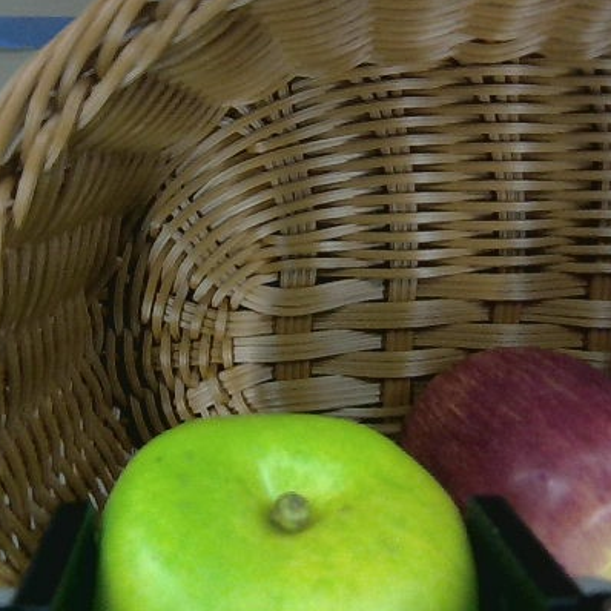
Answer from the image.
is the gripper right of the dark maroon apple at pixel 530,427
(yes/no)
no
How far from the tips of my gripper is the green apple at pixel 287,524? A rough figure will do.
around 28mm
